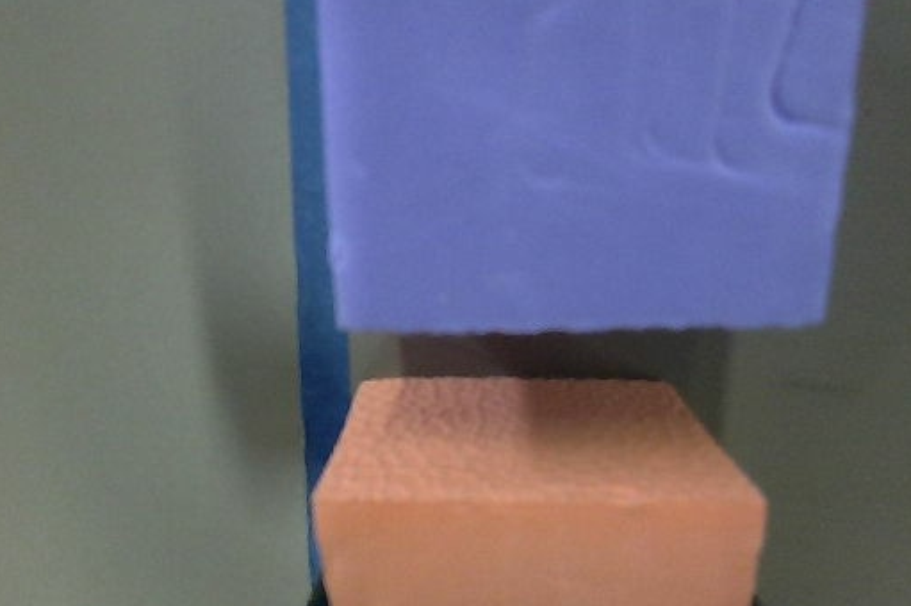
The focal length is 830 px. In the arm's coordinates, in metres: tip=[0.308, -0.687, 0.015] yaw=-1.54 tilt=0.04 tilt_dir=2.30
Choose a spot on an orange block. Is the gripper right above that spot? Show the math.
Orange block: pixel (541, 546)
Going straight down, the gripper lands at: (522, 563)
Gap right in the image ≈ 0.002 m
Gap up in the image ≈ 0.027 m
Image right, in the arm's axes = (cos(yaw), sin(yaw)) = (cos(-1.54), sin(-1.54)) = (0.031, -1.000)
Image up, in the arm's axes = (-sin(yaw), cos(yaw)) = (1.000, 0.031)
Move = gap right · image right + gap up · image up = 0.002 · (0.031, -1.000) + 0.027 · (1.000, 0.031) = (0.027, -0.001) m
Target = tip + move = (0.308, -0.687) + (0.027, -0.001) = (0.335, -0.688) m
Distance to move = √(0.027² + (-0.001)²) = 0.027 m
Lined up (within 0.02 m)? 0.027 ≥ 0.02, so no
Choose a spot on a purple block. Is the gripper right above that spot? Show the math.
Purple block: pixel (587, 132)
Going straight down, the gripper lands at: (522, 563)
Gap right in the image ≈ 0.006 m
Gap up in the image ≈ 0.078 m
Image right, in the arm's axes = (cos(yaw), sin(yaw)) = (cos(-1.54), sin(-1.54)) = (0.031, -1.000)
Image up, in the arm's axes = (-sin(yaw), cos(yaw)) = (1.000, 0.031)
Move = gap right · image right + gap up · image up = 0.006 · (0.031, -1.000) + 0.078 · (1.000, 0.031) = (0.078, -0.004) m
Target = tip + move = (0.308, -0.687) + (0.078, -0.004) = (0.386, -0.691) m
Distance to move = √(0.078² + (-0.004)²) = 0.078 m
Lined up (within 0.02 m)? 0.078 ≥ 0.02, so no
